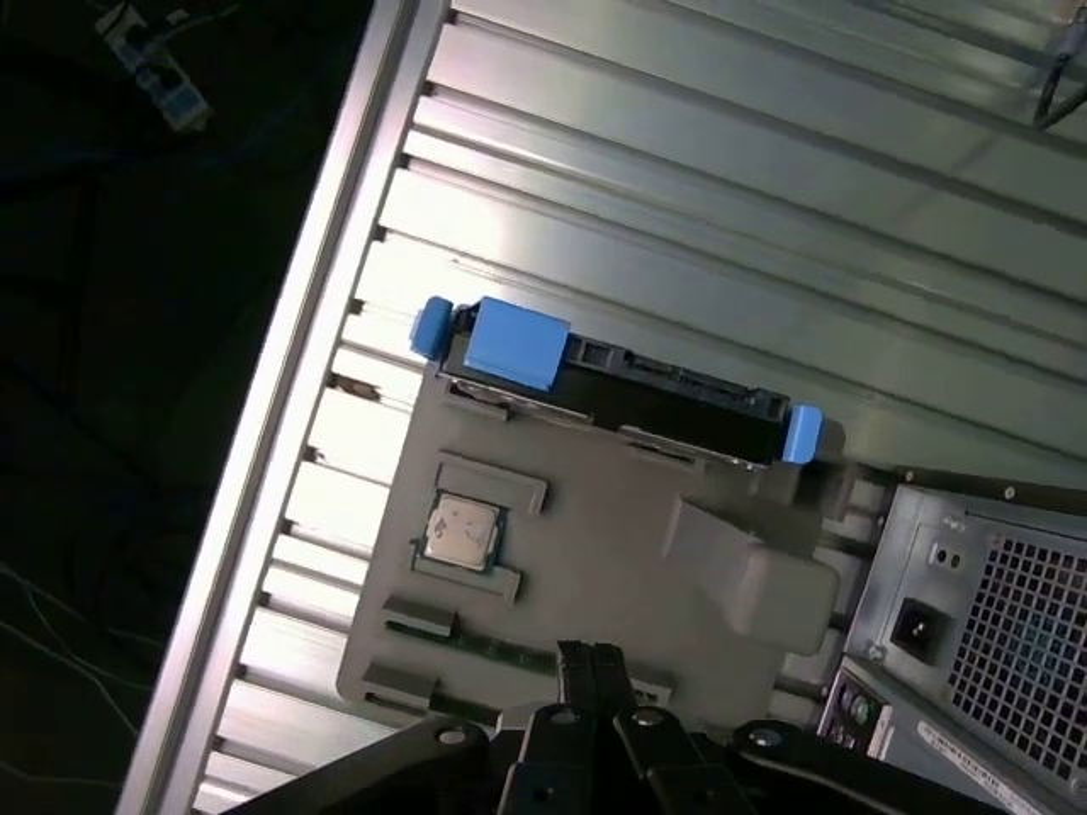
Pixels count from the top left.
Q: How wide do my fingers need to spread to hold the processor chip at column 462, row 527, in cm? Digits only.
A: 3.4
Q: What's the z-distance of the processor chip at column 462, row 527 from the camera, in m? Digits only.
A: 0.332
